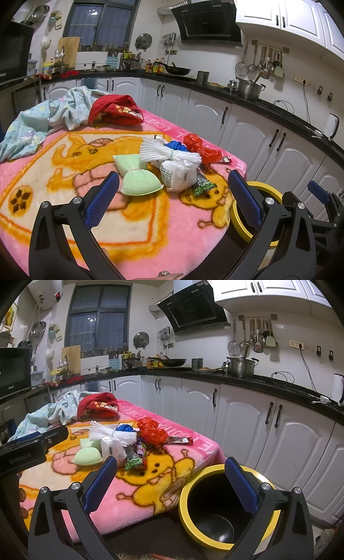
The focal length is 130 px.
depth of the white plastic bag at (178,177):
24.4 centimetres
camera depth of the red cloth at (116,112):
45.0 centimetres
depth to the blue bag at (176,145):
33.6 centimetres
